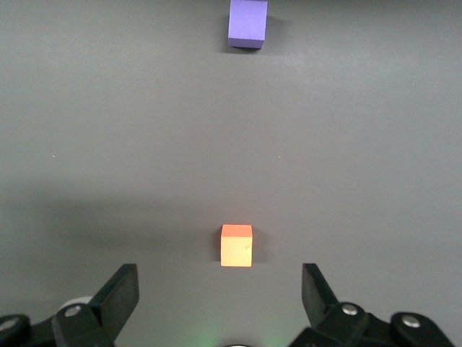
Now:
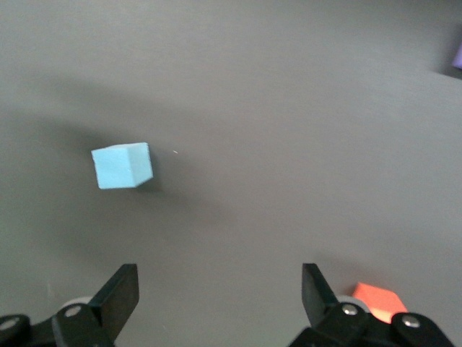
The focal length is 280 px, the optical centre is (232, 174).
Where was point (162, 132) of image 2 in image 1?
[40, 143]
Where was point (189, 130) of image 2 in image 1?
[60, 136]
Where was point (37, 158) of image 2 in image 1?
out of view
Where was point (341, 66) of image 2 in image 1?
[153, 62]
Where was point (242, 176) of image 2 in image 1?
[109, 162]
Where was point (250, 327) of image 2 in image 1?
[154, 284]
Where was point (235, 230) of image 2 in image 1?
[117, 206]
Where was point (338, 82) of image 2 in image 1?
[154, 74]
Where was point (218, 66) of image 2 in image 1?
[66, 82]
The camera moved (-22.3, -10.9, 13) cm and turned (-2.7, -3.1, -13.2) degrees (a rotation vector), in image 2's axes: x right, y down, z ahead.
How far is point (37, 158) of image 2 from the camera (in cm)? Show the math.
Match in image 1: out of view, so can't triangulate
Estimated depth ≈ 49.7 cm
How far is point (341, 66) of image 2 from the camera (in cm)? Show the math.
Match in image 1: (153, 62)
Lens distortion: small
Corrected for the turn = (153, 62) rotated by (2.7, 3.1, 13.2) degrees = (197, 34)
Shift in x = 197 - 341 = -144 px
Pixels from centre = 197 - 232 = -35 px
Depth = (focal length · move right - pixels from centre · move ahead) / shift = (280 · (-22.3) - (-35) · 13) / (-144) = (-6244 - (-455)) / (-144) = -5789 / (-144) = 40.2 cm
